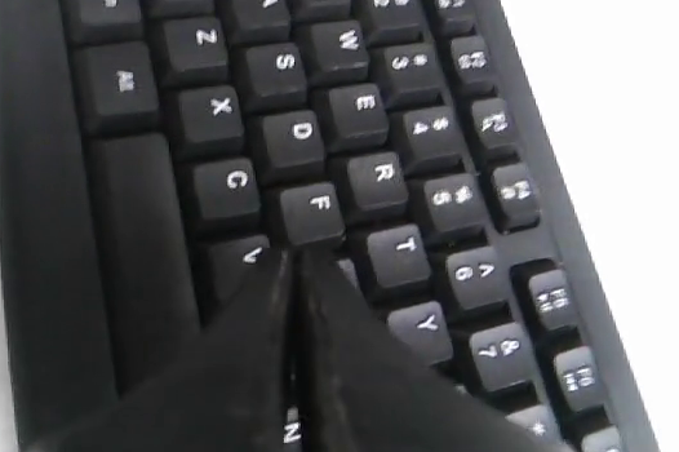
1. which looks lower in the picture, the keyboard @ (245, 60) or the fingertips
In the picture, the fingertips appear lower than the keyboard @ (245, 60).
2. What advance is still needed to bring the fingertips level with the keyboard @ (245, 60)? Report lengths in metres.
0.059 m more.
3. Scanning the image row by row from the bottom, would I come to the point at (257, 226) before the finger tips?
No.
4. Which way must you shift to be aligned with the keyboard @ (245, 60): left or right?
Left, I think.
